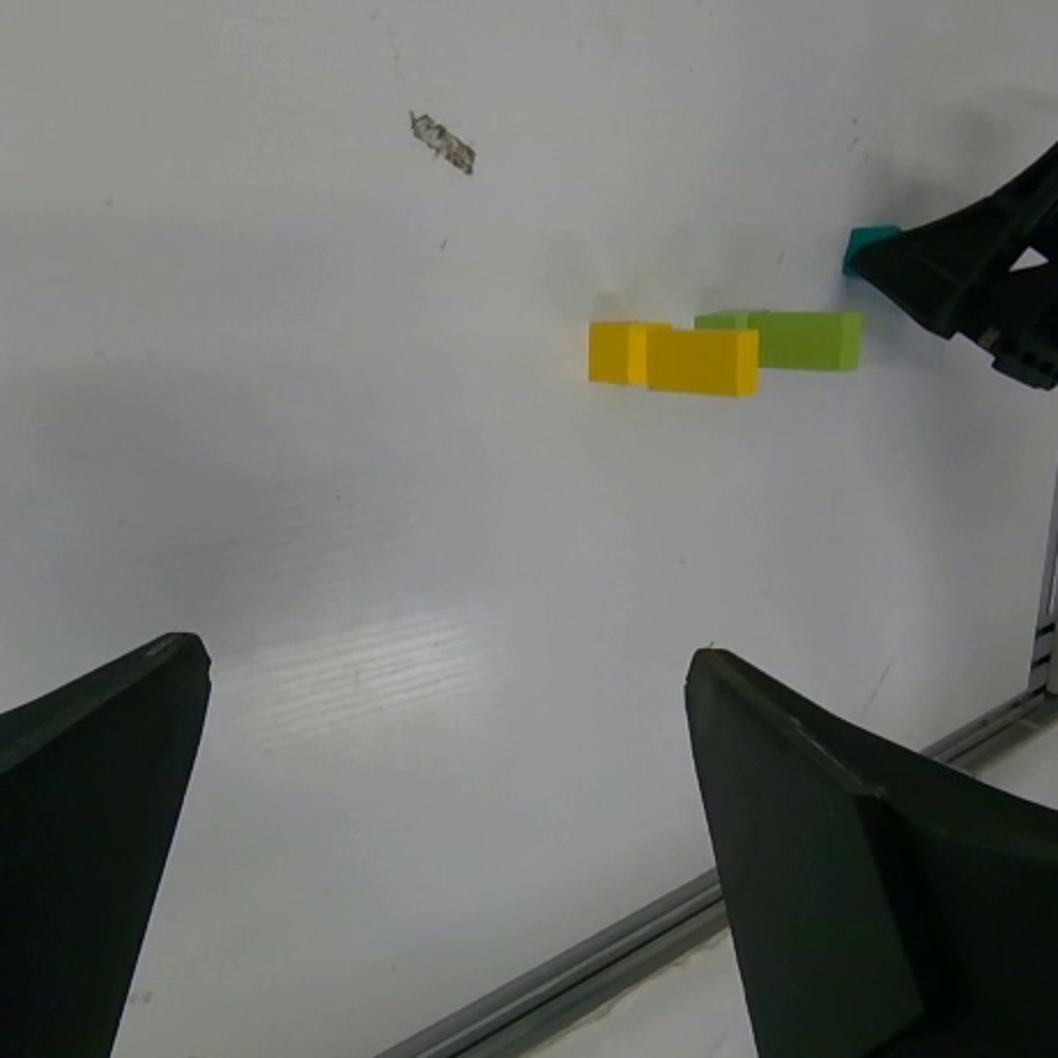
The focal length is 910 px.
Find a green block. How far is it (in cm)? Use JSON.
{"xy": [796, 339], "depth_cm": 39.6}
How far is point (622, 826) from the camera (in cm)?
47.5
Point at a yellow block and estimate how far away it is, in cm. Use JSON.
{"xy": [700, 362], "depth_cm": 36.0}
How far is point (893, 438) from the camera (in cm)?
55.1
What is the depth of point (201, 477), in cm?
30.7
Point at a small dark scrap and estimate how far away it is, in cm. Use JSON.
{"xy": [428, 132], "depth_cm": 33.1}
